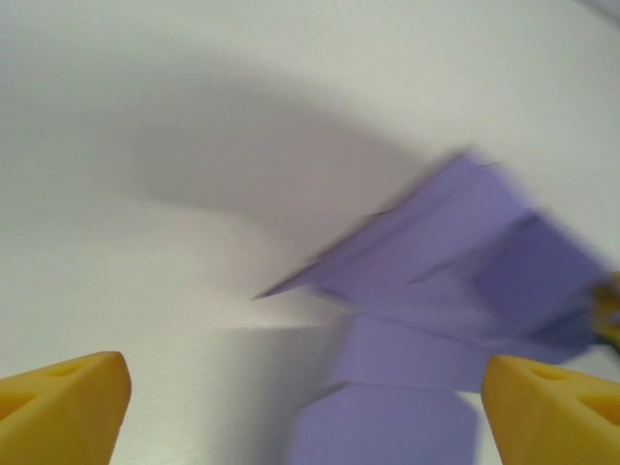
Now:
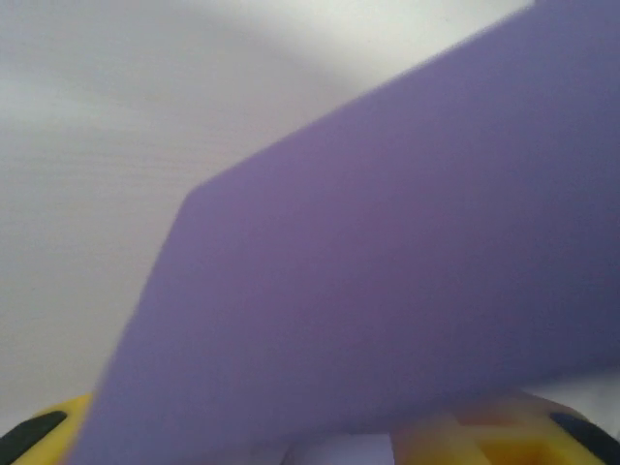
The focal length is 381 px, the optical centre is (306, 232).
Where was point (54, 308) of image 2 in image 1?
[191, 281]
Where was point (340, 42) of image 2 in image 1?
[417, 117]
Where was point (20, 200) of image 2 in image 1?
[185, 214]
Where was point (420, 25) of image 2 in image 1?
[500, 101]
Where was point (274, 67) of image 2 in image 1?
[358, 137]
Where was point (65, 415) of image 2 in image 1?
on the gripper
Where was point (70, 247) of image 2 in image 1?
[205, 246]
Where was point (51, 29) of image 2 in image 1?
[218, 112]
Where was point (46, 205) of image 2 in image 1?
[196, 219]
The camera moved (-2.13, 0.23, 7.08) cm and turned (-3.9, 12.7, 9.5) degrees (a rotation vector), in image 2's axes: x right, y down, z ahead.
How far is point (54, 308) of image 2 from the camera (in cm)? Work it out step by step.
Match in image 1: (191, 281)
Lens distortion: small
Without the rotation = (191, 281) rotated by (3.9, -12.7, -9.5) degrees = (101, 286)
Shift in x = 101 - 54 = 47 px
Pixels from centre = 101 - 306 = -205 px
Depth = (focal length × move right - pixels from centre × move ahead) / shift = (381 × (-2.13) - (-205) × 7.08) / 47 = (-811.53 - (-1451.4)) / 47 = 639.87 / 47 = 13.6 cm
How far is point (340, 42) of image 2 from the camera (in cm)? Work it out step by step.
Match in image 1: (417, 117)
Lens distortion: small
Without the rotation = (417, 117) rotated by (3.9, -12.7, -9.5) degrees = (309, 83)
Shift in y = 83 - 42 = 41 px
Pixels from centre = 83 - 232 = -149 px
Depth = (focal length × move down - pixels from centre × move ahead) / shift = (381 × 0.23 - (-149) × 7.08) / 41 = (87.63 - (-1054.92)) / 41 = 1142.55 / 41 = 27.9 cm
